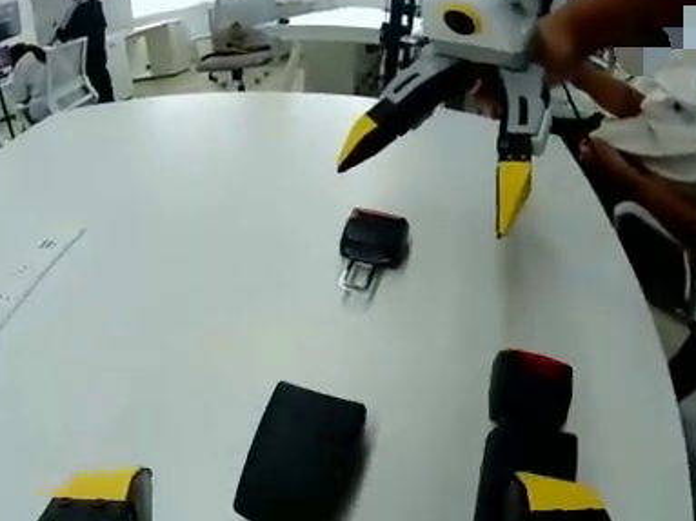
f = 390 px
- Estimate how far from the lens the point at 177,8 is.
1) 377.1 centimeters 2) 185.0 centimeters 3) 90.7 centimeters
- 1) 377.1 centimeters
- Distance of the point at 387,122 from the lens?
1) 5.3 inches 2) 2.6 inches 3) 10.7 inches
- 3) 10.7 inches
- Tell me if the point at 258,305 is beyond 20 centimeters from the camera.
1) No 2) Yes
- 2) Yes
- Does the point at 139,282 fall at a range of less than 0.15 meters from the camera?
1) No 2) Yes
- 1) No
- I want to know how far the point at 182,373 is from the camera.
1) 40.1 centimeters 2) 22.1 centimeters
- 2) 22.1 centimeters
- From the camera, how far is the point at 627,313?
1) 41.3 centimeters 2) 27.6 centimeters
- 2) 27.6 centimeters
